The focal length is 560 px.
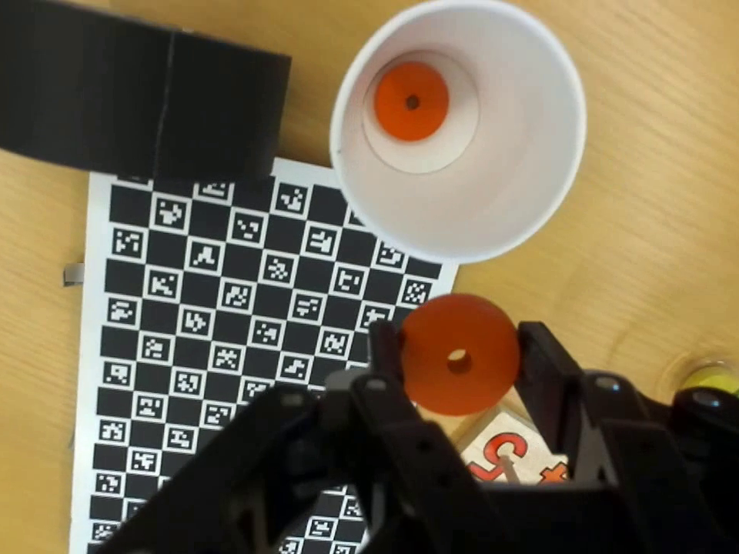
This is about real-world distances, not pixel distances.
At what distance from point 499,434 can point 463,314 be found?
224 millimetres

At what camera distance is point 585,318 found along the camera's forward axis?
0.34m

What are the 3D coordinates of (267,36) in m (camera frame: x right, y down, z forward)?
(-0.051, -0.120, 0.282)

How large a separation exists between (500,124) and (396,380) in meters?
0.18

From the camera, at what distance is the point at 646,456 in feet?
0.31

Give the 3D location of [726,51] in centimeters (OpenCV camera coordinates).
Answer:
(18.1, -11.5, 29.2)

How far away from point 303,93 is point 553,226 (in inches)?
6.16

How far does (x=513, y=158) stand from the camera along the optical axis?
249mm

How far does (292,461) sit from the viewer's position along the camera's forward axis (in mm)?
111

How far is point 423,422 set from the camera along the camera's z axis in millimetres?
104

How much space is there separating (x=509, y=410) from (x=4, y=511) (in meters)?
0.35

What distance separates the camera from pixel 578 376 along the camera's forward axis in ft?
0.43

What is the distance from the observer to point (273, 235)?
0.998ft

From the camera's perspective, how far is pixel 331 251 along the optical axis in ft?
1.02

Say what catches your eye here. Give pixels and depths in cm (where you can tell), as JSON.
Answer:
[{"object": "orange ring", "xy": [430, 384]}, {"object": "white cup", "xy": [516, 193], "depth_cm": 23.3}]

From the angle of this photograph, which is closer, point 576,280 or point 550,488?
point 550,488

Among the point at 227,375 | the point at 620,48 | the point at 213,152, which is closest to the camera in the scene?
the point at 213,152

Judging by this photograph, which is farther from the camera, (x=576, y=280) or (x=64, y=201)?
(x=576, y=280)
